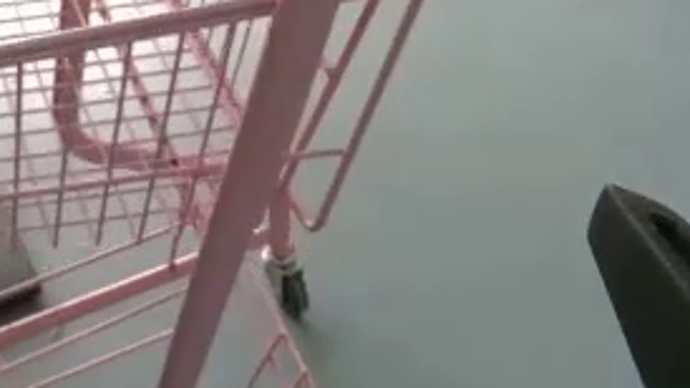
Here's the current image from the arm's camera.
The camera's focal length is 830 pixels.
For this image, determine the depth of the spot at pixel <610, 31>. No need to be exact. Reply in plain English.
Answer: The estimated depth of the spot at pixel <610, 31> from the camera is 183 centimeters.
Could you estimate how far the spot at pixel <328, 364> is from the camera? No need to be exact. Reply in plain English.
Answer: The spot at pixel <328, 364> appears at a camera distance of 119 centimeters.
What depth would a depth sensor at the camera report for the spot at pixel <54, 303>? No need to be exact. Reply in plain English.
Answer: Along the camera's viewing axis, the spot at pixel <54, 303> is 115 centimeters out.
